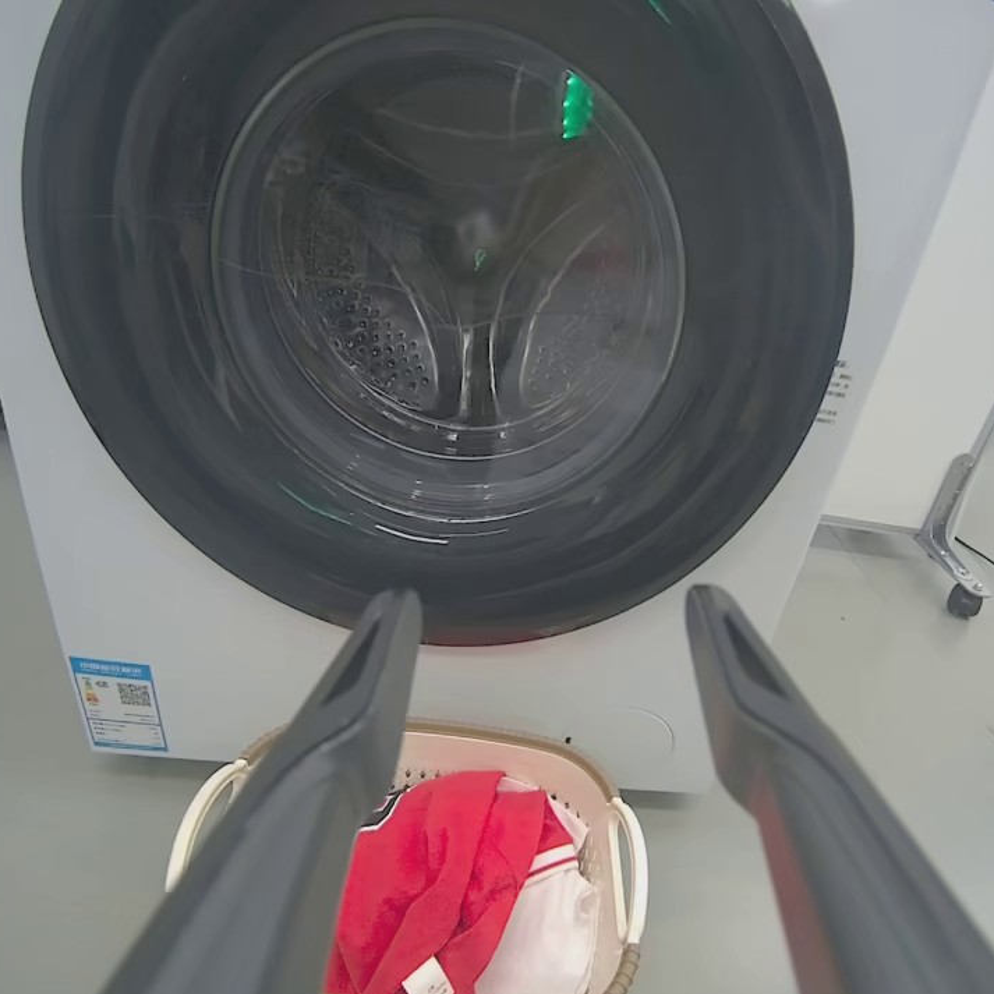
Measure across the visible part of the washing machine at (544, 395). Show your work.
Real span ~ 56.1 cm
Endpoints: (2, 395), (865, 395)
Span in pixels = 865 - 2 = 863 px
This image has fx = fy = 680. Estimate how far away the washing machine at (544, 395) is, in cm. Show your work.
Distance = focal length * real span / span in pixels = 680 * 56.1 / 863 = 44.2 cm
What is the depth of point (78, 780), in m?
0.580
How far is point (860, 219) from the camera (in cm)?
39.8
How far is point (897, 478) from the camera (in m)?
1.123
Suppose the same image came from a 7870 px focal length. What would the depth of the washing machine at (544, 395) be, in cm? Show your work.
Distance = focal length * real span / span in pixels = 7870 * 56.1 / 863 = 511.6 cm
